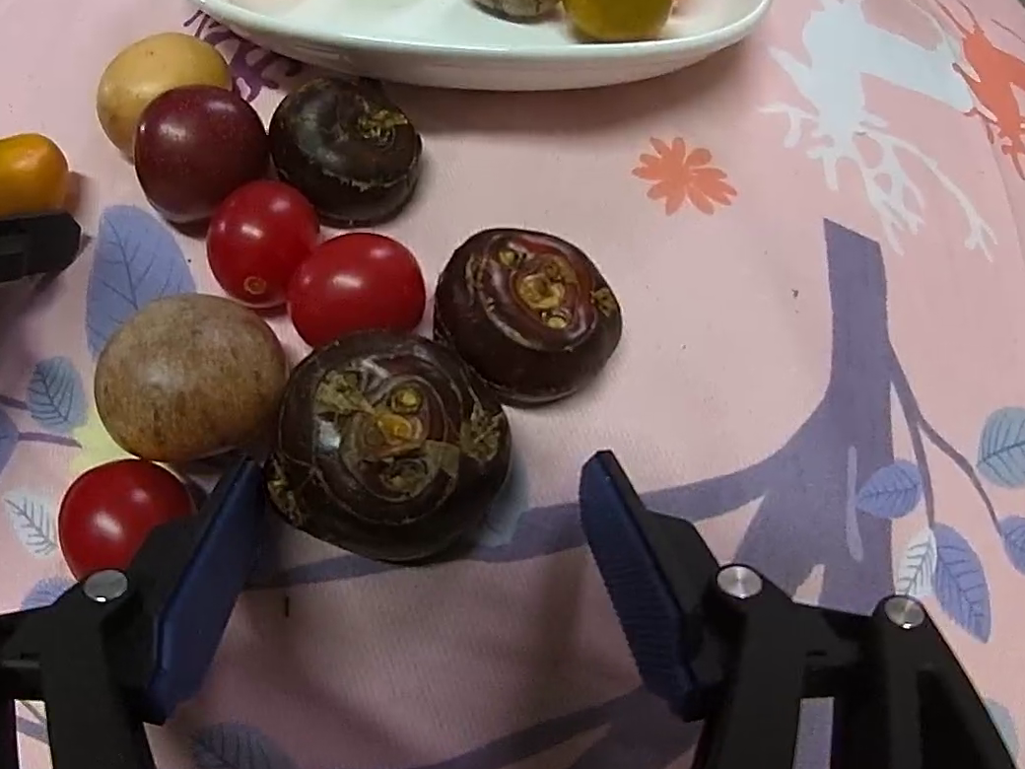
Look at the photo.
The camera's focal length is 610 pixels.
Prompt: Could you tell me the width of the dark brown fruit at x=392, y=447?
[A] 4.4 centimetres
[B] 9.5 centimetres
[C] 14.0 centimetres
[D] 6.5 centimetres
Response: A

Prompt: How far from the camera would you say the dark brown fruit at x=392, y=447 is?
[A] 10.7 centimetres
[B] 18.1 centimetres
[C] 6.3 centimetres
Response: A

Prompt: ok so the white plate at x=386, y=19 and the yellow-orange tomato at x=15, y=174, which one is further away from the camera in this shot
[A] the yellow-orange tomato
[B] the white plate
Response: B

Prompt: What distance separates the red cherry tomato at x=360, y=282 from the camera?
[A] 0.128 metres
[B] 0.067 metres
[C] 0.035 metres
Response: A

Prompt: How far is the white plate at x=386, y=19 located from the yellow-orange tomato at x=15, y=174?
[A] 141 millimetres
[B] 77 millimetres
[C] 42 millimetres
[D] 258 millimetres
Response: A

